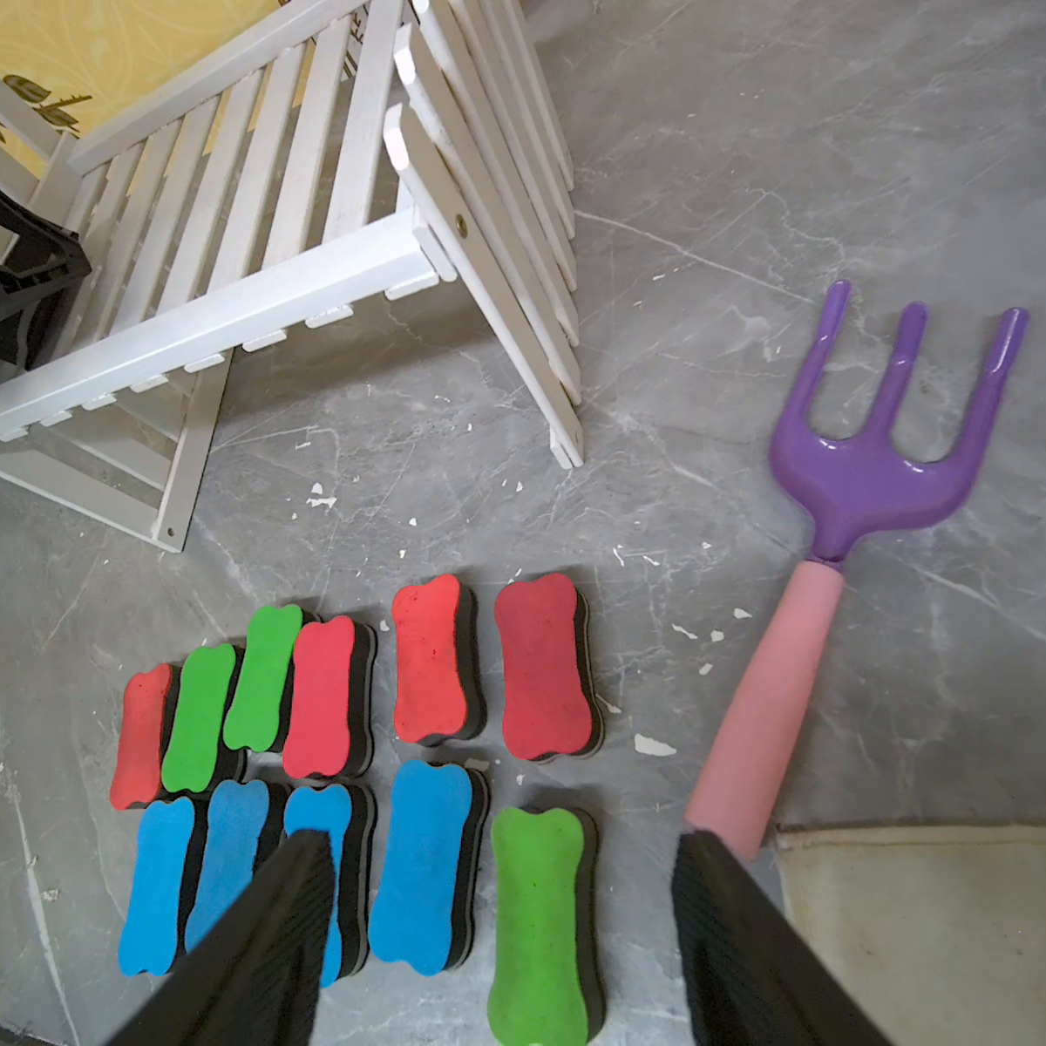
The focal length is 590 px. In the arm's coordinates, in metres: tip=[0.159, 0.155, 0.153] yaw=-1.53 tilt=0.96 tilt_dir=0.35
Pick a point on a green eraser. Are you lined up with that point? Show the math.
Green eraser: pixel (546, 1008)
Spot straight below the gripper: (660, 840)
Gap right in the image ≈ -0.040 m
Gap up in the image ≈ -0.048 m
Image right, in the arm's axes = (cos(yaw), sin(yaw)) = (cos(-1.53), sin(-1.53)) = (0.041, -0.999)
Image up, in the arm's axes = (-sin(yaw), cos(yaw)) = (0.999, 0.041)
Move = gap right · image right + gap up · image up = -0.040 · (0.041, -0.999) + (-0.048) · (0.999, 0.041) = (-0.050, 0.038) m
Target = tip + move = (0.159, 0.155) + (-0.050, 0.038) = (0.109, 0.193) m
Length of the move = √((-0.050)² + 0.038²) = 0.063 m
Lined up (within 0.02 m)? 0.063 ≥ 0.02, so no
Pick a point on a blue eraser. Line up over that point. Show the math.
Blue eraser: pixel (168, 818)
Spot straight below the gripper: (660, 840)
Gap right in the image ≈ -0.242 m
Gap up in the image ≈ 0.005 m
Image right, in the arm's axes = (cos(yaw), sin(yaw)) = (cos(-1.53), sin(-1.53)) = (0.041, -0.999)
Image up, in the arm's axes = (-sin(yaw), cos(yaw)) = (0.999, 0.041)
Move = gap right · image right + gap up · image up = -0.242 · (0.041, -0.999) + 0.005 · (0.999, 0.041) = (-0.005, 0.242) m
Target = tip + move = (0.159, 0.155) + (-0.005, 0.242) = (0.154, 0.397) m
Length of the move = √((-0.005)² + 0.242²) = 0.242 m
Lined up to begin with (within 0.02 m)? 0.242 ≥ 0.02, so no
